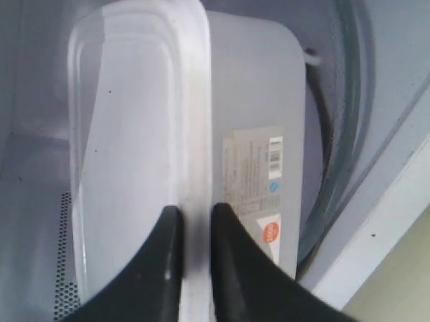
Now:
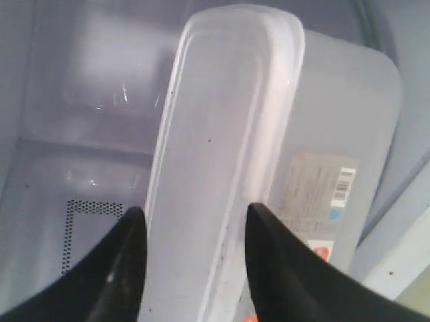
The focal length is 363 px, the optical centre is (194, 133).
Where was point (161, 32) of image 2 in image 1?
hidden
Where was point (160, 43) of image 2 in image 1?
hidden
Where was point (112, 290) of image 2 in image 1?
on the gripper
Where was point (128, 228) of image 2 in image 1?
on the gripper
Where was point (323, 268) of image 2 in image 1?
on the gripper
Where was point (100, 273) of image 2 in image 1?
on the gripper
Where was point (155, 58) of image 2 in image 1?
hidden
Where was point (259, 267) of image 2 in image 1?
on the gripper
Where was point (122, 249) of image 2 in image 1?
on the gripper
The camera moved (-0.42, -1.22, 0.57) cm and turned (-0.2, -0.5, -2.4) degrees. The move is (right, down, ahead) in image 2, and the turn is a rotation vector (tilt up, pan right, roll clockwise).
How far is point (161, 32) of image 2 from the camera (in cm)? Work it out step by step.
Same point in image 1: hidden, so can't triangulate
Depth ≈ 36.7 cm
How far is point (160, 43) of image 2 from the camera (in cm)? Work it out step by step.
Same point in image 1: hidden, so can't triangulate
Depth ≈ 37.4 cm
